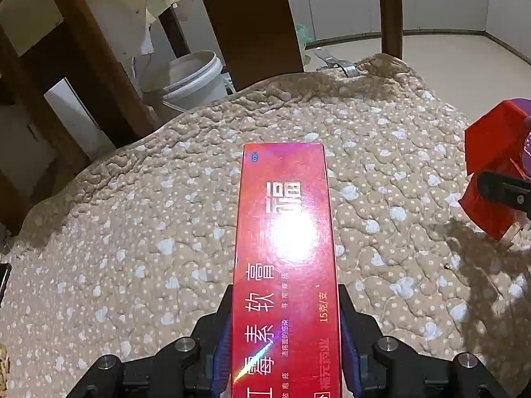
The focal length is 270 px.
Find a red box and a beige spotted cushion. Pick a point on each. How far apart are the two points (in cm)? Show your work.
Red box: at (286, 369), depth: about 8.6 cm
Beige spotted cushion: at (119, 262), depth: about 23.7 cm
Difference across the image: about 17.0 cm
Depth difference = 23.7 - 8.6 = 15.1 cm
Total distance = sqrt(difference across the image^2 + depth difference^2) = sqrt(17.0^2 + 15.1^2) = 22.7 cm
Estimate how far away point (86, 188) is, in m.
0.300
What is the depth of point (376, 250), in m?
0.199
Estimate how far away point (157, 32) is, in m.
1.015
